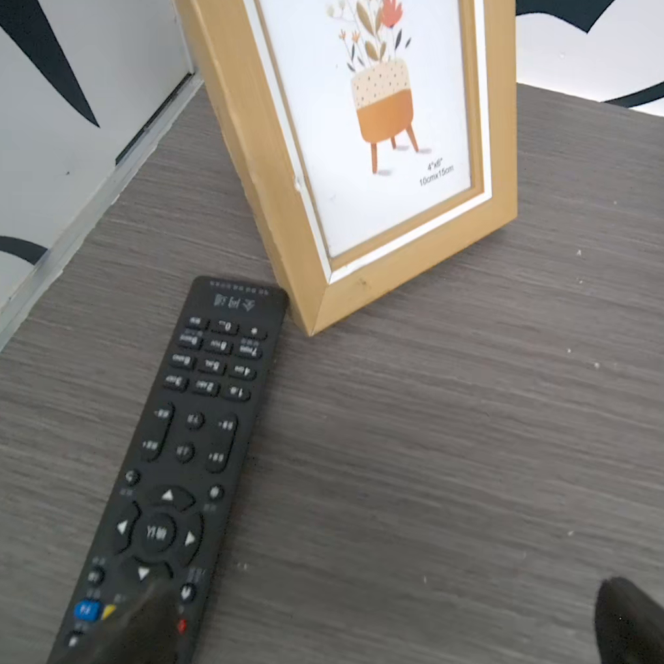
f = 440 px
The off-center distance of the black remote control from the gripper centerline is 78 mm left.
